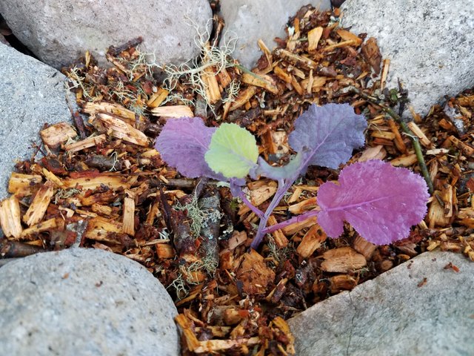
<question>Measure how far the wood chip at 122,130 and the collard seedling at 313,144 are from each other. (in metres) Leave out the unit.</question>
<answer>0.128</answer>
<question>What distance separates the point at 196,156 from the camera? (in metres) Leave out the unit.</question>
<answer>0.393</answer>
<question>At what distance from the camera does the wood chip at 122,130 appear? (in metres) Leave out the unit.</question>
<answer>0.431</answer>
<question>What's the as-the-crow-flies distance from the purple leaf at 372,202 to the plant stem at 406,131? (in metres) Leave out the unit.</question>
<answer>0.086</answer>
<question>What's the distance to the collard seedling at 313,144 from the camera position? (in metres) Leave out the unit.</question>
<answer>0.396</answer>
<question>Could you estimate how far the purple leaf at 372,202 is from the camera? (in metres) Leave out the unit.</question>
<answer>0.373</answer>
